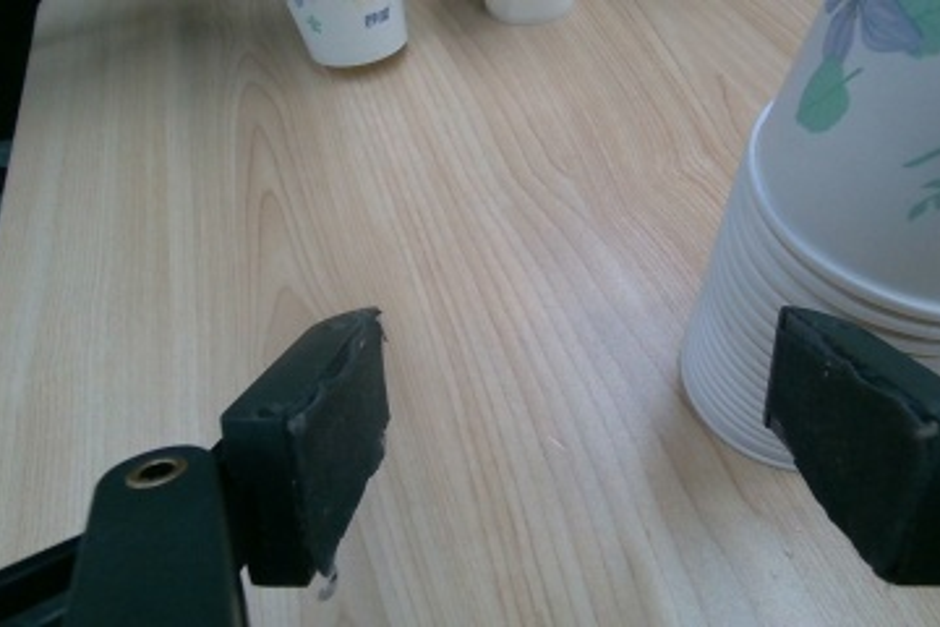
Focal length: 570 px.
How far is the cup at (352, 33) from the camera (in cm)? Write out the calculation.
True size ≈ 5.3 cm
Endpoints: (301, 33), (406, 33)
Size in the image = 406 - 301 = 105 px
Distance from the camera = focal length × true size / size in the image = 570 × 5.3 / 105 = 28.8 cm
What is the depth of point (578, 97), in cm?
28.1
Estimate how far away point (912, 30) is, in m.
0.078
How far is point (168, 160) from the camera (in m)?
0.280
